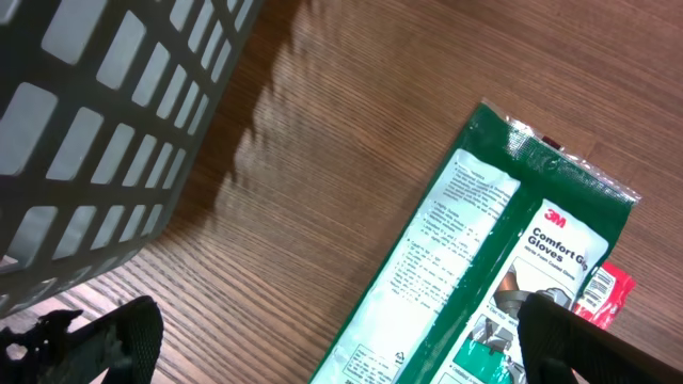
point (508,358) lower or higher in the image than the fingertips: lower
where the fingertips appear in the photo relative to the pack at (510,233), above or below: below
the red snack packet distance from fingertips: 25 cm
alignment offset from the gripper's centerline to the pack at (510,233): right: 12 cm and down: 6 cm
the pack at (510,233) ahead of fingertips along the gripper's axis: 14 cm
